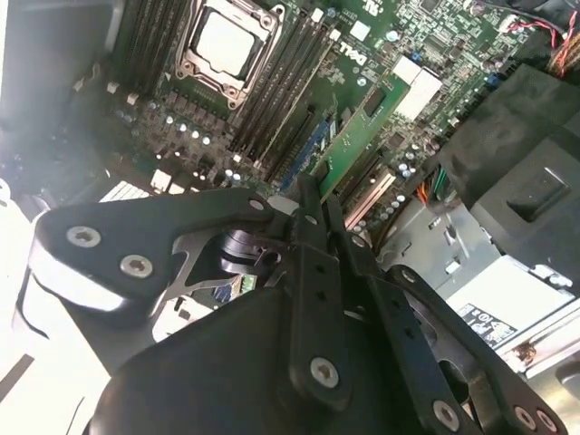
Looking at this photo, what's the depth of the point at (370, 328)?
(1) 2.6 centimeters
(2) 6.0 centimeters
(3) 3.9 centimeters
(4) 9.2 centimeters
=> (4)
whats closer to the camera the socket at pixel (227, 41) or the ram at pixel (353, 146)
(1) the ram
(2) the socket
=> (1)
how far away is the point at (497, 92) from the camera in this shot
(1) 44.5 centimeters
(2) 28.8 centimeters
(3) 68.6 centimeters
(4) 18.7 centimeters
=> (2)
How far into the scene is the point at (255, 135), counting from the camera?
(1) 55.4 centimeters
(2) 23.6 centimeters
(3) 84.8 centimeters
(4) 36.2 centimeters
=> (4)
